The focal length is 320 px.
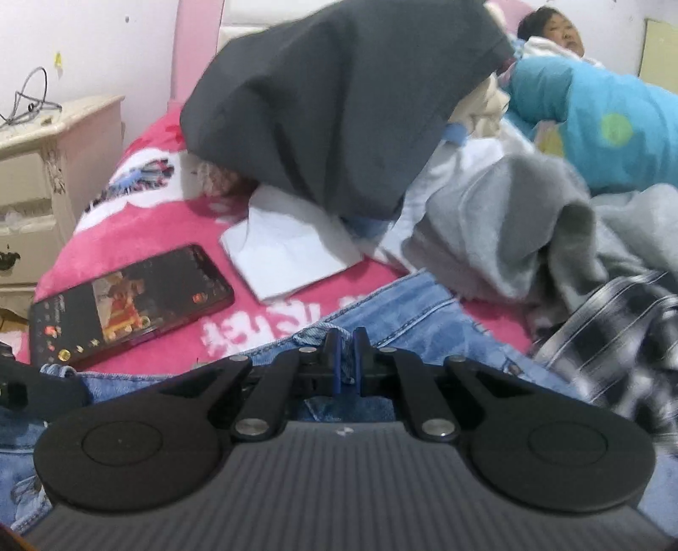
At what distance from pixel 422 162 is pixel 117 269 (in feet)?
0.80

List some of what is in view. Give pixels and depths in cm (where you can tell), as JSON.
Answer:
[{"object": "pink blanket", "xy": [169, 221], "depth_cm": 26.9}, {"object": "blue cover", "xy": [614, 126]}, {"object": "cream bedside cabinet", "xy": [46, 178]}, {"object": "phone", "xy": [126, 301], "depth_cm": 18.2}, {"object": "person", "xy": [555, 30], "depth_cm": 64.5}, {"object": "light grey garment", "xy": [521, 221], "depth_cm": 20.6}]

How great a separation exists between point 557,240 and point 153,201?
0.38 metres

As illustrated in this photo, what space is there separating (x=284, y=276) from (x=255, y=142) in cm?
11.4

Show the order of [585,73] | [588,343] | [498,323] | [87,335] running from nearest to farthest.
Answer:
[87,335] < [588,343] < [498,323] < [585,73]

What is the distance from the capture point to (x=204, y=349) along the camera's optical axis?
6.89 inches

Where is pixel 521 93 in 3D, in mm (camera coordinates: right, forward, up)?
(314, 440, 301)

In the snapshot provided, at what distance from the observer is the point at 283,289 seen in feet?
0.70

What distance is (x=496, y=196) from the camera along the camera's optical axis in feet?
0.71

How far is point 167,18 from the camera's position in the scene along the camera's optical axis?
0.57 meters

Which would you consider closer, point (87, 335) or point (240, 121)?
point (87, 335)

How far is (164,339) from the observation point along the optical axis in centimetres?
17.5

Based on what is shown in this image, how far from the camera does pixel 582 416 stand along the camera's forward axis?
1.96 inches

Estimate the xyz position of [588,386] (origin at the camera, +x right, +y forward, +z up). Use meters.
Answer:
(0.192, 0.180, -0.096)

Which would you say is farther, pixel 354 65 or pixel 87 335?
pixel 354 65

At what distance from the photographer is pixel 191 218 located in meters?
0.28

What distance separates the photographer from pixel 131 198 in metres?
0.29

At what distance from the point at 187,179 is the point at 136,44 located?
0.67 m
